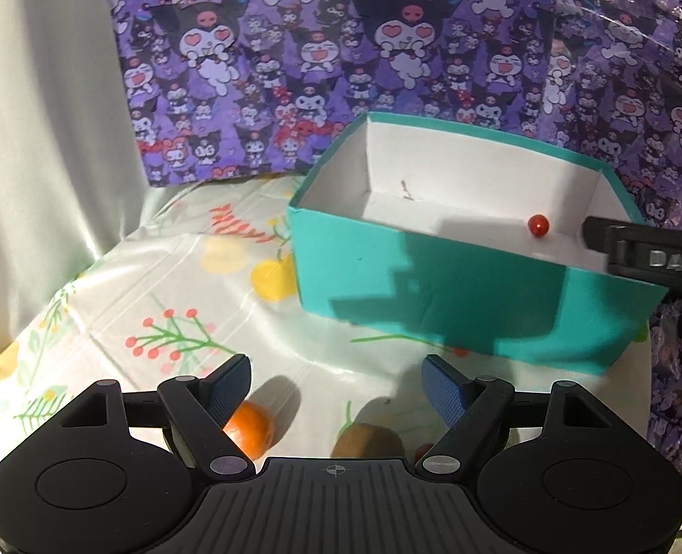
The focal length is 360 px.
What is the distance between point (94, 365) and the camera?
275 mm

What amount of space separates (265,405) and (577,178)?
0.398 metres

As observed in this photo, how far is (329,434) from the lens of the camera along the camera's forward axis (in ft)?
0.791

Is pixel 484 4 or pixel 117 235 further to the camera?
pixel 117 235

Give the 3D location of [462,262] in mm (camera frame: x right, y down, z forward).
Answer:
(78, -9, 223)

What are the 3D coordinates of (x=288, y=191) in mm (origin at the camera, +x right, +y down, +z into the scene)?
(-68, -111, 455)

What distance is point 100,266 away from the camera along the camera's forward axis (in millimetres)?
363

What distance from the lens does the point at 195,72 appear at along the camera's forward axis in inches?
12.98

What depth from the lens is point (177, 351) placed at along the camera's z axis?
0.291 metres

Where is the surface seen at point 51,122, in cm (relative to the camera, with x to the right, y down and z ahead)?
(-29.7, -15.9, 25.6)

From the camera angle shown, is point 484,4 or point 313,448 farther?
point 484,4

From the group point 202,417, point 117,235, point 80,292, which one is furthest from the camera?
point 117,235

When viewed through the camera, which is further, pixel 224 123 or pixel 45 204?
pixel 224 123

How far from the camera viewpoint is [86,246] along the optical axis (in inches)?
14.10

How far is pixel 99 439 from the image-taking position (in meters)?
0.059

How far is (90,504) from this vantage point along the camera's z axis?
0.042 metres

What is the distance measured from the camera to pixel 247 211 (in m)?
0.431

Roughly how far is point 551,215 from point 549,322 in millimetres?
213

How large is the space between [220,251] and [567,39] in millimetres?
498

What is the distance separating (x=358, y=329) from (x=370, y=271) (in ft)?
0.221

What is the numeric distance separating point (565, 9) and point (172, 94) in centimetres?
48.7

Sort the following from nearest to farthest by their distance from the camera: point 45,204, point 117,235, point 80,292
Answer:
point 45,204 < point 80,292 < point 117,235

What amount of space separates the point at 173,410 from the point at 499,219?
0.420 metres
